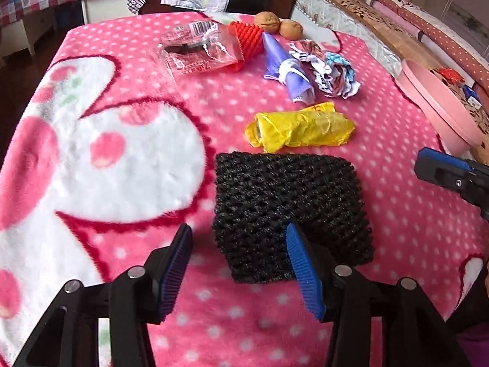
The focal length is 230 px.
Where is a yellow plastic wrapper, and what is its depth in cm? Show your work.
Position in the image: (318, 125)
Opposite edges: (297, 111), (301, 146)
Span in pixels = sqrt((301 - 297)^2 + (146 - 111)^2) = 35 px
True span ≈ 2.7 cm
Distance from the camera = focal length * true span / span in pixels = 230 * 2.7 / 35 = 17.7 cm
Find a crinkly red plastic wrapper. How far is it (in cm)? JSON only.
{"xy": [200, 47], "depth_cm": 19.4}
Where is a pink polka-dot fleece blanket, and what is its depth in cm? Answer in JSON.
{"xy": [108, 162], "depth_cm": 14.3}
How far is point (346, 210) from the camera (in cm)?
13.2
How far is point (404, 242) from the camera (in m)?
0.15
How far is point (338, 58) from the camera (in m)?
0.20
